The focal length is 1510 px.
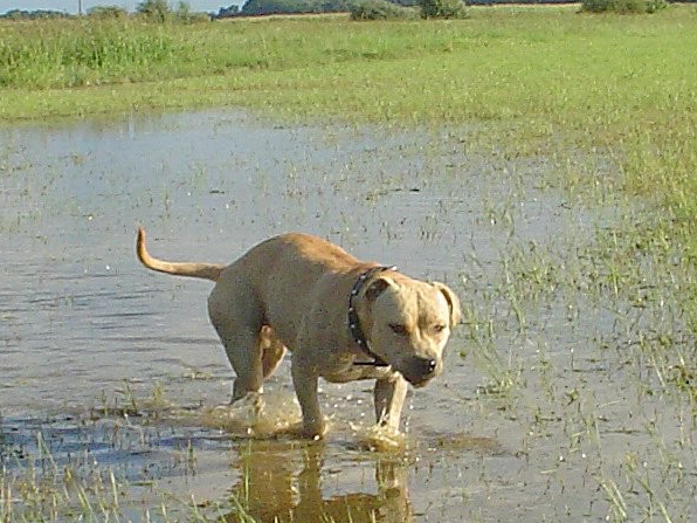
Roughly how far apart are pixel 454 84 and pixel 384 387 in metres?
21.3

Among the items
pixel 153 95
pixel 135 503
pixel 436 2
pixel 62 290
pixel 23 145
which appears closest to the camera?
pixel 135 503

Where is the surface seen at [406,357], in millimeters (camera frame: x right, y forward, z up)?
(231, 6045, -383)

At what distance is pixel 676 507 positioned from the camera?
5550 mm

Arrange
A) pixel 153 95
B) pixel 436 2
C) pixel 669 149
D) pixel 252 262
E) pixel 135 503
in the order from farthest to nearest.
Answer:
pixel 436 2
pixel 153 95
pixel 669 149
pixel 252 262
pixel 135 503

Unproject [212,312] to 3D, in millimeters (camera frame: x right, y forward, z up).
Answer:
(-677, 7520, -256)

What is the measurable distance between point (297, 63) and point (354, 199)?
22207 millimetres

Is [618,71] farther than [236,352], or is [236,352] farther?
[618,71]

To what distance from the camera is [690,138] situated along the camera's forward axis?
53.1 feet

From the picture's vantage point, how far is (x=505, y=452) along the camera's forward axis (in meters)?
6.47

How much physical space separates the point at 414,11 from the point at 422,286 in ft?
244

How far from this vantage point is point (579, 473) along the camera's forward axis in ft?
19.9

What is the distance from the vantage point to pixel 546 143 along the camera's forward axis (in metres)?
17.6

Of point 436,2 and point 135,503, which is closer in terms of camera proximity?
point 135,503

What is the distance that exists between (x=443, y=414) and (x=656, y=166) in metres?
7.50

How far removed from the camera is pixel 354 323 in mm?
6386

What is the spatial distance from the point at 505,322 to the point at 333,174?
742 cm

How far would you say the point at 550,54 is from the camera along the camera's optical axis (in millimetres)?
36820

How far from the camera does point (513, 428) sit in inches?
267

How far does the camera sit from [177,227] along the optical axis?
43.3ft

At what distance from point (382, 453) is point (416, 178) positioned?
891 cm

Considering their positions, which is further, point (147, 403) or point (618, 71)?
point (618, 71)

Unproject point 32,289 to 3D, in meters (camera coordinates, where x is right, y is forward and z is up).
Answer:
(-2.23, 10.67, -0.20)
